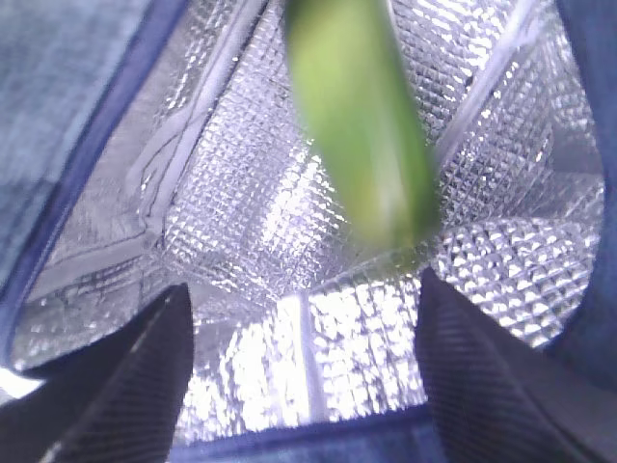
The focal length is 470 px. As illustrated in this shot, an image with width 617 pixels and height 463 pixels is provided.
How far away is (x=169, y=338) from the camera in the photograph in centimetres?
10.0

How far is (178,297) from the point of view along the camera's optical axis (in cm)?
10.8

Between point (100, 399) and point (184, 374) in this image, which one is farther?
point (184, 374)

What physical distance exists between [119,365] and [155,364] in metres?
0.013

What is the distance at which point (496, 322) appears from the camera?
0.096 meters

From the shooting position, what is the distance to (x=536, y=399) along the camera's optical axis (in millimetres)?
70

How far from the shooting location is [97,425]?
0.067 m

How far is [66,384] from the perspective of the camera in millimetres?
75

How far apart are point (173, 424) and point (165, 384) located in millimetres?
12

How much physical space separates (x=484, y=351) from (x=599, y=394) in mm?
18

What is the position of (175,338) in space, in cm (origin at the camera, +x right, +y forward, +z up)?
(-2.9, 10.4, -2.7)

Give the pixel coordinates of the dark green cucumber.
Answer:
(362,125)

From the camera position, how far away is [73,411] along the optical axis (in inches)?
2.66

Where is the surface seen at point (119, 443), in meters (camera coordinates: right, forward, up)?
(-0.030, 0.075, -0.036)

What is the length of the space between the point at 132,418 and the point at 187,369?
0.032 meters

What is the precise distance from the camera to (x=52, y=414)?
0.220 ft

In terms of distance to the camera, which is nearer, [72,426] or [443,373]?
[72,426]
